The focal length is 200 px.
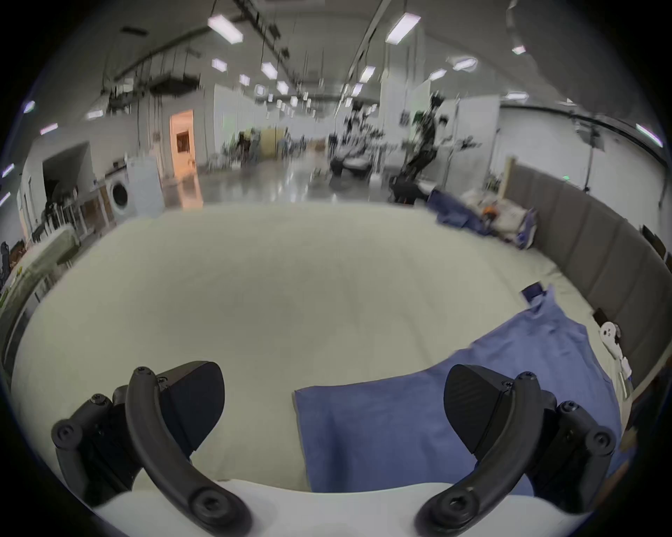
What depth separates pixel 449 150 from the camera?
256.6cm

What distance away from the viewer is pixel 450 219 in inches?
23.36

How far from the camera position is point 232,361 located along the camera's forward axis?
0.599 feet

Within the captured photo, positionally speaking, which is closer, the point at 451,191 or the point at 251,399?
the point at 251,399

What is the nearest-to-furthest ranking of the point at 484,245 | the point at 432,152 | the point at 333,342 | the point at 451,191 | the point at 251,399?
the point at 251,399 < the point at 333,342 < the point at 484,245 < the point at 432,152 < the point at 451,191

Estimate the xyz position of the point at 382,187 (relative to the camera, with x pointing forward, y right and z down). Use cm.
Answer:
(301.4, 76.0, -134.5)

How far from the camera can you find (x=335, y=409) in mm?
152

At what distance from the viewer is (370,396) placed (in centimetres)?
16.3

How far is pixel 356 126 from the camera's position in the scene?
121.19 inches

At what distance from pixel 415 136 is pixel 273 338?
2.885m

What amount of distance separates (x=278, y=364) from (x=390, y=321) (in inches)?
5.82

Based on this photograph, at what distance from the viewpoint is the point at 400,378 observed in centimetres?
18.0

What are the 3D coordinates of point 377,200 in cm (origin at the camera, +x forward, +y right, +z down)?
(236.8, 51.4, -87.2)

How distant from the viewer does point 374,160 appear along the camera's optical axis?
3.827 m

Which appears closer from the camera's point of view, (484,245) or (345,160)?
(484,245)

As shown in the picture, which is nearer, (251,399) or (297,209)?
(251,399)

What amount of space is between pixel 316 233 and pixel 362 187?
9.214ft

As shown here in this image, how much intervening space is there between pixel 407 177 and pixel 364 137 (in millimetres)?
1834

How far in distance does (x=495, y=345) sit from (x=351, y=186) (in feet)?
10.202

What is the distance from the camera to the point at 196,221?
1.656 feet

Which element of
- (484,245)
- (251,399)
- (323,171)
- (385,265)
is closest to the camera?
(251,399)

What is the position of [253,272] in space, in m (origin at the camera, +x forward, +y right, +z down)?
(0.316, -0.138, 0.005)

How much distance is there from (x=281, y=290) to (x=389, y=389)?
196mm
